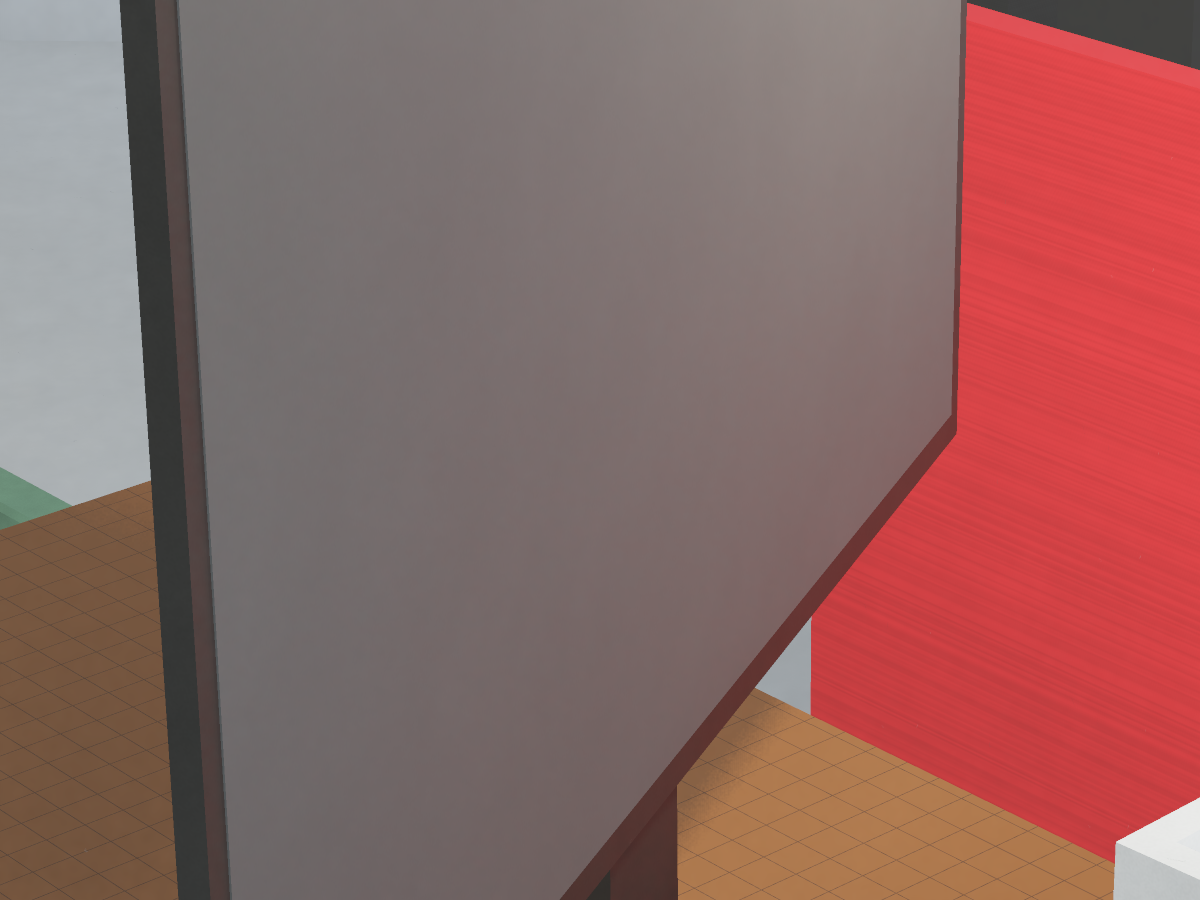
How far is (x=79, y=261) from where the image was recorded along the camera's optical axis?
389.4 cm

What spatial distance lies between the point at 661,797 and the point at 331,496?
0.276 m

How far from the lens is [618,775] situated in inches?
42.79

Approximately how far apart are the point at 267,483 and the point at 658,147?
0.785 feet

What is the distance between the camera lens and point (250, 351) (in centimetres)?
82.8

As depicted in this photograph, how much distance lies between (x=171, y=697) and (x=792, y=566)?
0.413m

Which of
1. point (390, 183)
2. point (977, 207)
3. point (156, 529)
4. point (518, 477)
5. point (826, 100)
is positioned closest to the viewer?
point (156, 529)

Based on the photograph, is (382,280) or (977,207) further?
(977,207)

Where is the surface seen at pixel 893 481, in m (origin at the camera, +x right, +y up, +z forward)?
(0.100, -0.011, 1.309)

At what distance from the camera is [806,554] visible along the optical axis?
1226mm

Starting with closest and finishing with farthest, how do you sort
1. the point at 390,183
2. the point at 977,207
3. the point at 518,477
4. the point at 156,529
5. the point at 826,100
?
the point at 156,529 → the point at 390,183 → the point at 518,477 → the point at 826,100 → the point at 977,207

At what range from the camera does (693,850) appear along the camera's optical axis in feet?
4.431

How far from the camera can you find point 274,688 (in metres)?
0.863

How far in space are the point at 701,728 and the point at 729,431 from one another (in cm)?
9.0

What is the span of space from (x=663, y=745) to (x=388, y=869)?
7.67 inches

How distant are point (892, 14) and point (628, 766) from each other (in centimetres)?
28.2

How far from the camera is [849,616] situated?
6.429ft

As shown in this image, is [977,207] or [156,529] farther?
[977,207]

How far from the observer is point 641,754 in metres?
1.103

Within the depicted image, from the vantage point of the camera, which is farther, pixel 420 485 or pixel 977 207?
pixel 977 207

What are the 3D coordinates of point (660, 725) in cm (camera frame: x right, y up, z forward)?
(1.7, -8.0, 111.5)

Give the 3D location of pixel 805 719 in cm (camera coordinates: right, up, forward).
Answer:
(7.7, -10.1, 144.1)

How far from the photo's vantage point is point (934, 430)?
1348mm
